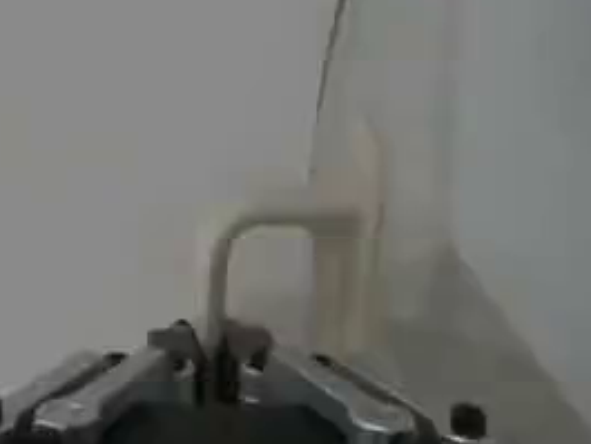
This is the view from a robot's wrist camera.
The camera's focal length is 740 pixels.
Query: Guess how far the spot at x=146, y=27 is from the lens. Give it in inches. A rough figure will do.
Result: Looks like 21 in.
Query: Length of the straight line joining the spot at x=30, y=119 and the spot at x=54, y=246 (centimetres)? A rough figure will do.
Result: Looks like 11 cm.
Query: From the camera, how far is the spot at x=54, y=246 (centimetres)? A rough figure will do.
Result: The depth is 59 cm.
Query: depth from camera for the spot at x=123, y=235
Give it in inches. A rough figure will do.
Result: Roughly 23 in.
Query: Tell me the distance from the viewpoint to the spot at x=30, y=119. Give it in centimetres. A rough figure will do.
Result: Its depth is about 54 cm.
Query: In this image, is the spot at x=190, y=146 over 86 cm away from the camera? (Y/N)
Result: N.
